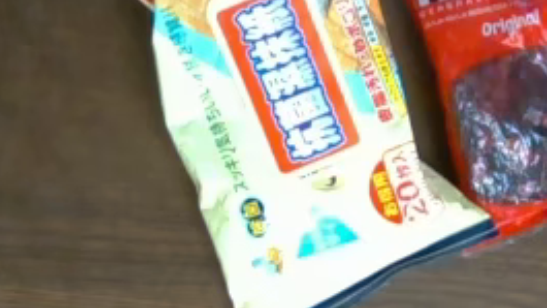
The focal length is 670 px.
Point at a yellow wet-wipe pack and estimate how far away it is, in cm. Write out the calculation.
Location: (329, 207)
Endpoints: (175, 146), (393, 56)
Apparent size = √((393 - 175)² + (146 - 56)²) = 236 px
Physical size ≈ 11.5 cm
Depth = focal length × physical size / apparent size = 670 × 11.5 / 236 = 32.6 cm
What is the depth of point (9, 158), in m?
0.341
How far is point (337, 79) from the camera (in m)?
0.327
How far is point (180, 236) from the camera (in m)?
0.347
